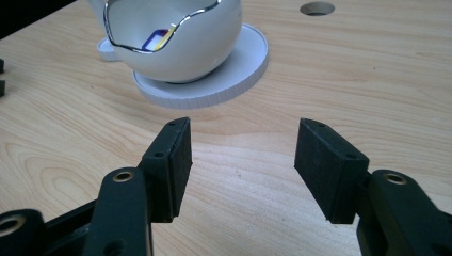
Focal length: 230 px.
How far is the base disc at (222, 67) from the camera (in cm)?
26.4
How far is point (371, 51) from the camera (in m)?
0.263
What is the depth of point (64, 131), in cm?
25.1
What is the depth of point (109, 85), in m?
0.294
